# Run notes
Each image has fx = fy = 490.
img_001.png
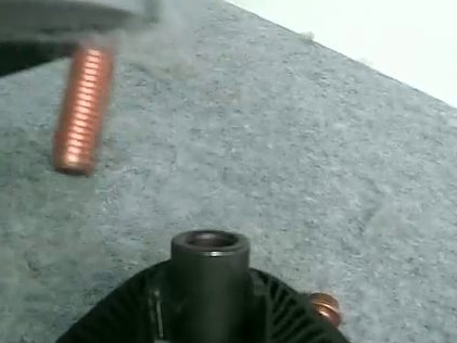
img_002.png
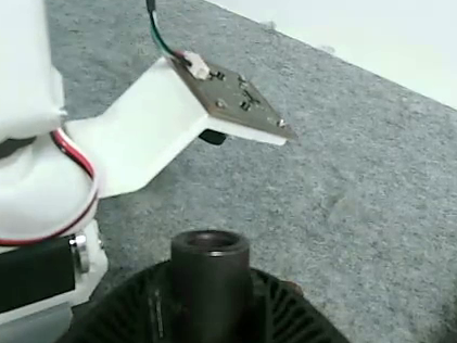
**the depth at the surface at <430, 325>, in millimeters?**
Approximately 240 mm

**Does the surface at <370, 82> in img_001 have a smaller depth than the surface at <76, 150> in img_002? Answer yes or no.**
No

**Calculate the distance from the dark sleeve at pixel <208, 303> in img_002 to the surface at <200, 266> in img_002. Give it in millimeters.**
Approximately 9 mm

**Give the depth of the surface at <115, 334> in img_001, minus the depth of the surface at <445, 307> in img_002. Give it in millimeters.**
-153 mm

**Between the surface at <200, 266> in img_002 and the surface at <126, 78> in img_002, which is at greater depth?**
The surface at <126, 78> in img_002

